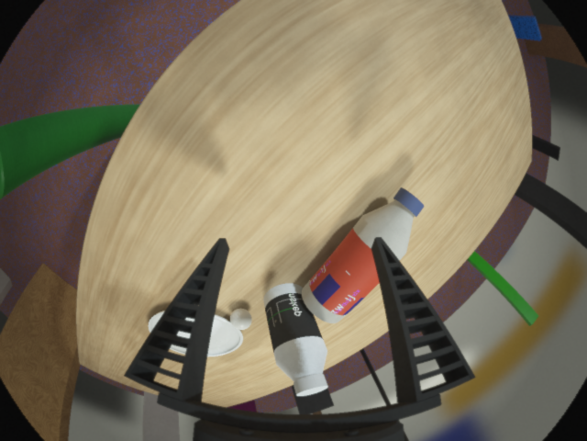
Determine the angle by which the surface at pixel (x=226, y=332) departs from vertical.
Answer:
88 degrees
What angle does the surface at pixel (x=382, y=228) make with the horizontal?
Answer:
65 degrees
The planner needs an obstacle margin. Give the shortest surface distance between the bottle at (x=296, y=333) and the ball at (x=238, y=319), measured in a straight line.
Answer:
2 centimeters
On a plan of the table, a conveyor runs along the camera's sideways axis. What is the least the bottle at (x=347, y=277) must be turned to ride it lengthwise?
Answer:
56 degrees
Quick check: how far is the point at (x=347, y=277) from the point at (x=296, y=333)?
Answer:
7 centimeters
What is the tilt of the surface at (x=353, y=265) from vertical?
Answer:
32 degrees
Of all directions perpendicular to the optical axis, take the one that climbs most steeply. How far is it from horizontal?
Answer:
33 degrees
